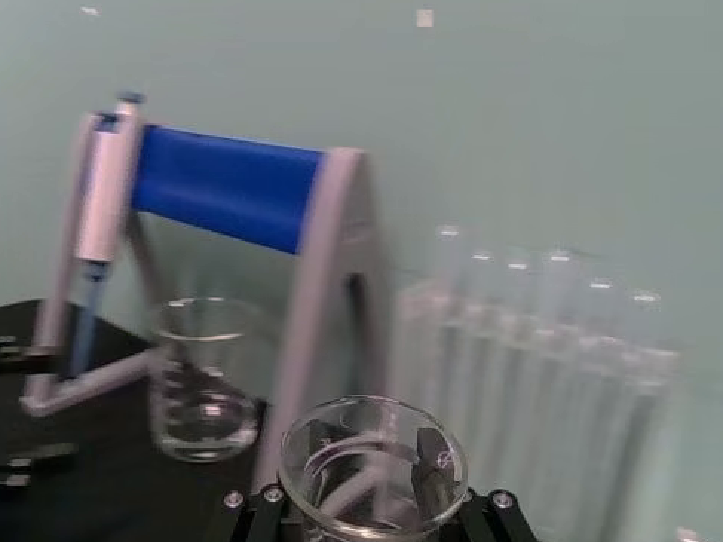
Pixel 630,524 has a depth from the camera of 396 mm.
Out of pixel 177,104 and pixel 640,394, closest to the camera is pixel 640,394.
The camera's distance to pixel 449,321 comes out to 370 mm.
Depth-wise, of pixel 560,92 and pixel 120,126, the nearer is pixel 560,92.
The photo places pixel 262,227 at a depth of 392 mm.
